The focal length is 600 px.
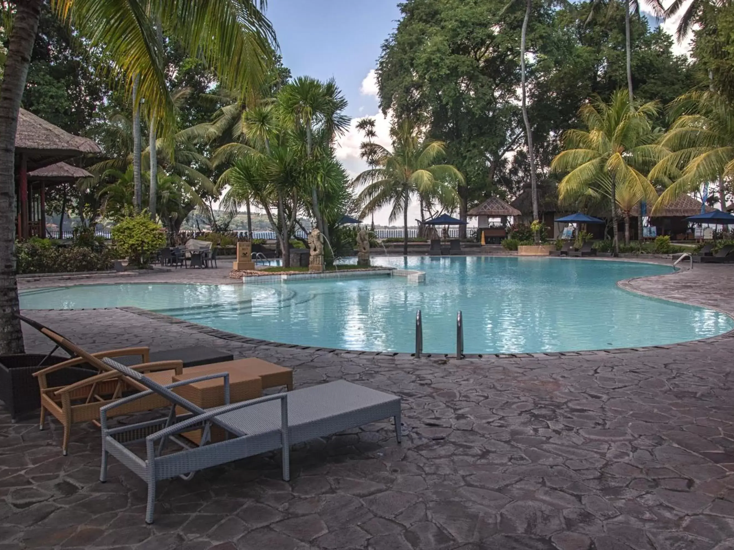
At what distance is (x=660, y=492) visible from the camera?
10.9ft

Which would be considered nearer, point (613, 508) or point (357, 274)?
point (613, 508)

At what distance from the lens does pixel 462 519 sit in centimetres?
304

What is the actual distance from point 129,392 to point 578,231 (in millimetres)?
31638

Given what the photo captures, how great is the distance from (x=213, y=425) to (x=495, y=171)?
3907cm

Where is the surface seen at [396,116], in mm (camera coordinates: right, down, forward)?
(1857, -10038, 38365)

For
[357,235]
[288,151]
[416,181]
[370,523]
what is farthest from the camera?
[416,181]

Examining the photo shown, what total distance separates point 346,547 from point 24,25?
492 centimetres

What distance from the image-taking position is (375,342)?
917 cm

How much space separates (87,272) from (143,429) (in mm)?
16782

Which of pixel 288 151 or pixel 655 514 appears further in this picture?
pixel 288 151

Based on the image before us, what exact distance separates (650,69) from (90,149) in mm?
30529

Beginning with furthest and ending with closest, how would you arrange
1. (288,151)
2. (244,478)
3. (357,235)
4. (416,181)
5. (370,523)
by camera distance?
(416,181)
(357,235)
(288,151)
(244,478)
(370,523)

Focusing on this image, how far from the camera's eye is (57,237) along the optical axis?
37929 mm

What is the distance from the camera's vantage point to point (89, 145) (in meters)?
19.3

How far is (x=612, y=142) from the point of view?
91.1ft

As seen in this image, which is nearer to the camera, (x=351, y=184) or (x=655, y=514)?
(x=655, y=514)

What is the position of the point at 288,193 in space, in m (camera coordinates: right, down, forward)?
(-2.45, -2.56, 18.90)

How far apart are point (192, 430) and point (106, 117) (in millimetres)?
31739

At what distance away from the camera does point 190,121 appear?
34.0 metres

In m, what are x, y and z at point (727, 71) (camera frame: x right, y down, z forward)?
(7.38, -4.17, 12.57)

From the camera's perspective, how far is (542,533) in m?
2.89

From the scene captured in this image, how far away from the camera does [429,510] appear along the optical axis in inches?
123
